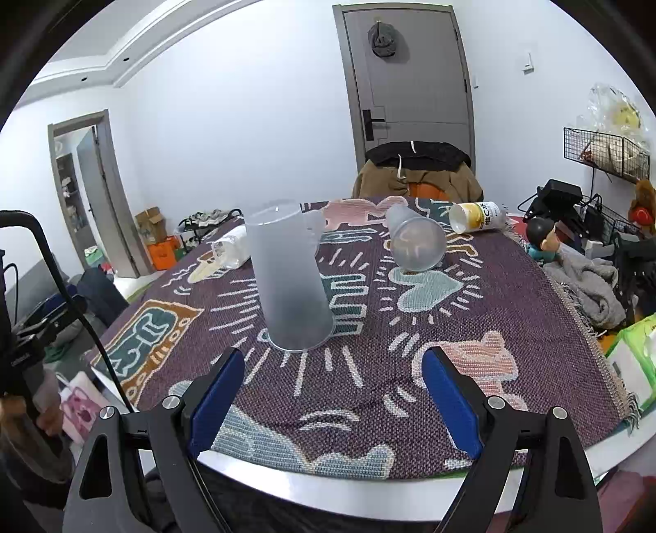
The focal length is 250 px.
Point x=389, y=270 is at a depth of 0.390 meters.
Comparing how far point x=416, y=111 and point x=283, y=446 are from the camera, the farther is point x=416, y=111.
The distance separating point x=389, y=270 and point x=399, y=390 is roughly 0.215 meters.
The camera sees point x=347, y=67 at a depth of 1.285 meters.
The z-distance from the camera to point x=124, y=332 is 0.335 meters.
